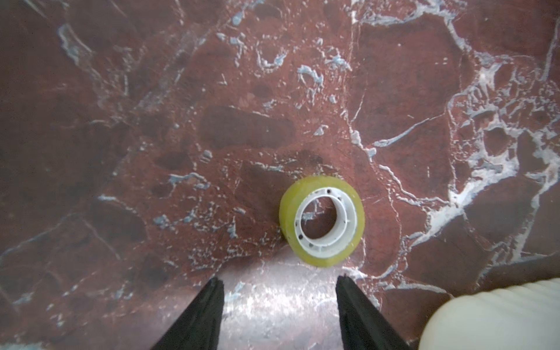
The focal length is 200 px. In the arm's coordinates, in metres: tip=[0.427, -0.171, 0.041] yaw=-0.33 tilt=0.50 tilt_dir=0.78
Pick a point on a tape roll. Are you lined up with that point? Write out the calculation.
Tape roll: pixel (323, 252)
Going straight down, the gripper lands at: (270, 264)
Error right in the image ~ 0.027 m
Error up in the image ~ 0.010 m
Image right, in the arm's axes = (cos(yaw), sin(yaw)) = (cos(-0.33), sin(-0.33)) = (0.946, -0.324)
Image up, in the arm's axes = (-sin(yaw), cos(yaw)) = (0.324, 0.946)
Move = error right * image right + error up * image up = 0.027 * (0.946, -0.324) + 0.010 * (0.324, 0.946) = (0.029, 0.001) m
Goal = tip + move = (0.427, -0.171) + (0.029, 0.001) = (0.456, -0.170) m
Distance to move = sqrt(0.029**2 + 0.001**2) = 0.029 m
Lined up (within 0.02 m)? 0.029 >= 0.02, so no
